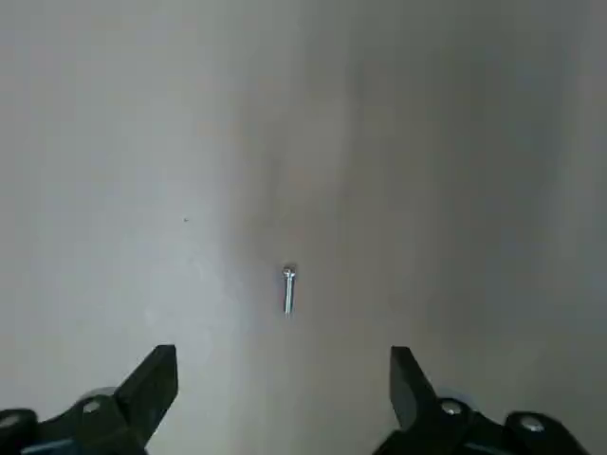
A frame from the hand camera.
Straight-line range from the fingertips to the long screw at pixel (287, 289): 110 mm.
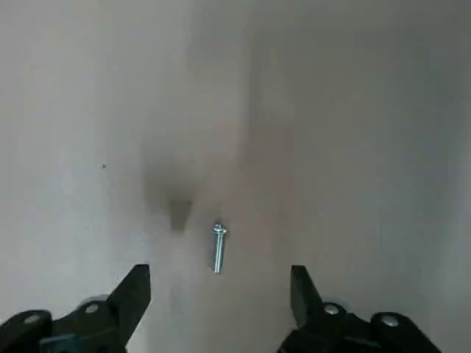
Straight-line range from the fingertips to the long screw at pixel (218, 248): 30 mm.
